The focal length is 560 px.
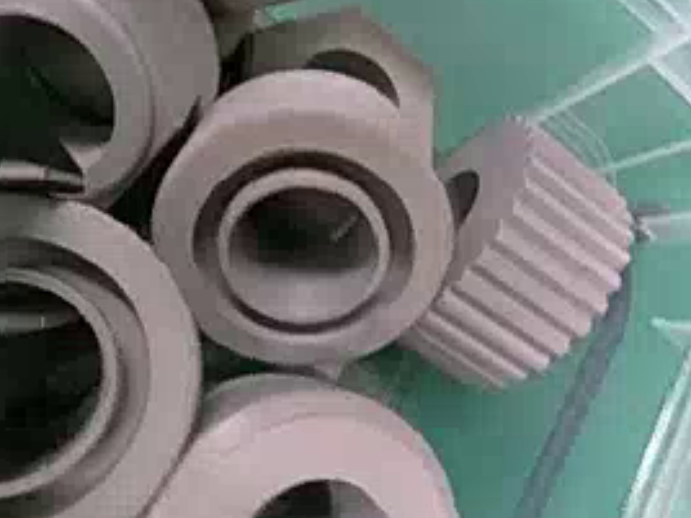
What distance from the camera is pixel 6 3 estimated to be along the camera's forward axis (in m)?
0.149

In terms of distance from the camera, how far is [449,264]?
0.205 m

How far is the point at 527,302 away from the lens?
197mm

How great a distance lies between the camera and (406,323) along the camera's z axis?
200mm

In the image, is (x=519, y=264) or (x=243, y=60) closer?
(x=519, y=264)

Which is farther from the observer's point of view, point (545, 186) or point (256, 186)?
point (545, 186)

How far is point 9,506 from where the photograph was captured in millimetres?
157

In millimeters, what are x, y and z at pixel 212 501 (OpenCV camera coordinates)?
(-37, 67, 153)

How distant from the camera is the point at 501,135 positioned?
0.753 ft

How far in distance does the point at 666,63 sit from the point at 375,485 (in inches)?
6.76

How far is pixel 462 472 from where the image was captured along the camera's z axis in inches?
8.59

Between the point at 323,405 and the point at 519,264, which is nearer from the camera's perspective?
the point at 323,405

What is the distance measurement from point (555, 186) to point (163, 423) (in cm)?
15.3

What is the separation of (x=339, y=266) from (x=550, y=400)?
89mm

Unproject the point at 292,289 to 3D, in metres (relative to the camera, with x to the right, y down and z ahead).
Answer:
(-0.020, 0.012, 0.209)

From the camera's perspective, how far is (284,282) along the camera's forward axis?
0.690 feet

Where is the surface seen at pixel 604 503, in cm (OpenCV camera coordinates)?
(7.3, 6.9, 16.3)

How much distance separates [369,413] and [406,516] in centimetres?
3.1

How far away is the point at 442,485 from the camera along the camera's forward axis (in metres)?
0.172

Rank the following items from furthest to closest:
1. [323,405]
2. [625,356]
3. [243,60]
[243,60], [625,356], [323,405]

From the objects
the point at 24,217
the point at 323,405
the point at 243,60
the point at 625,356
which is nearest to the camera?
the point at 24,217

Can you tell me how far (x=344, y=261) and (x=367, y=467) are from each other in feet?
0.252

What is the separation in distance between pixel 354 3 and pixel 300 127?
10.0 cm
